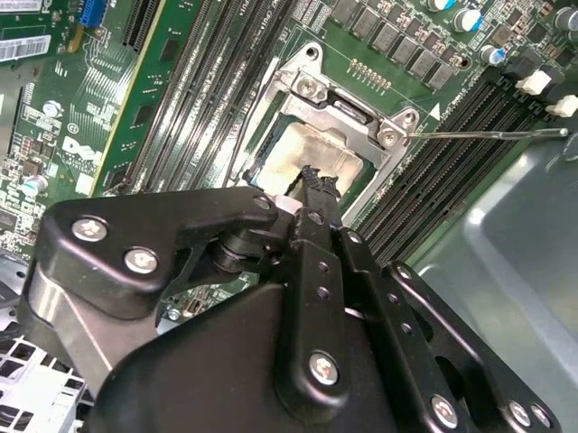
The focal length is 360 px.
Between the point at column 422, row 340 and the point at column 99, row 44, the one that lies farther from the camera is the point at column 99, row 44.
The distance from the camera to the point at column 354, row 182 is 7 inches.
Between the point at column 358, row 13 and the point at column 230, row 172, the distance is 4 inches.
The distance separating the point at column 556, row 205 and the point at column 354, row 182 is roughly 4 inches.
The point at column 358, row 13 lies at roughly 6 inches from the camera.
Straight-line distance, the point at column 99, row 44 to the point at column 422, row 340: 7 inches.
